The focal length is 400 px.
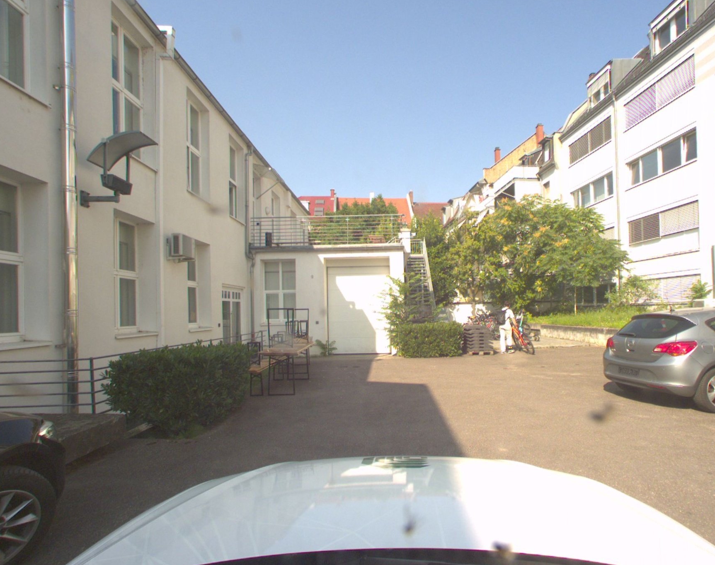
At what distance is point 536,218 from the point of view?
20.4 metres

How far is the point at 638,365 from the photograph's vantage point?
576cm

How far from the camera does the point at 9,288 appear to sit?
663 cm

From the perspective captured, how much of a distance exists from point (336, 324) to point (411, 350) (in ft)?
12.9

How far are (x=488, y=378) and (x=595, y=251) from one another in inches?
524

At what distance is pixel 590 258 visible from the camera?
17432 millimetres

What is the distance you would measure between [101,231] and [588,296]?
87.8 feet

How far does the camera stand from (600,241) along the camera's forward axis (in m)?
19.1

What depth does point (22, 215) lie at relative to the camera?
6612 millimetres

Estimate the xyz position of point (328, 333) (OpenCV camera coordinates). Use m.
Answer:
(-1.06, 1.98, 15.64)

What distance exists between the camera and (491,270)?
1963cm

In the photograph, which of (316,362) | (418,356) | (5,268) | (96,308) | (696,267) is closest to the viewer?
(5,268)

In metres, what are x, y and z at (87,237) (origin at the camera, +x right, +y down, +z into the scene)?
(-4.61, -0.74, 7.37)

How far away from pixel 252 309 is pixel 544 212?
16.1 metres

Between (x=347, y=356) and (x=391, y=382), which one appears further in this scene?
(x=347, y=356)

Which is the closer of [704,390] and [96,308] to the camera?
[704,390]

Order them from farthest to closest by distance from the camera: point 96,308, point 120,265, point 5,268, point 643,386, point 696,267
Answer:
point 696,267 > point 120,265 > point 96,308 > point 5,268 > point 643,386

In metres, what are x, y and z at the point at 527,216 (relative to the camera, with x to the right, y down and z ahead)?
(9.07, -3.46, 20.90)

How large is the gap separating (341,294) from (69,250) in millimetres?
9901

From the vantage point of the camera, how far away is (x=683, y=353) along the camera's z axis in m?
5.27

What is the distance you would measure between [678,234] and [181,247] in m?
19.9

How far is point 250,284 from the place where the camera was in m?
15.3

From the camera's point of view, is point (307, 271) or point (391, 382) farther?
point (307, 271)
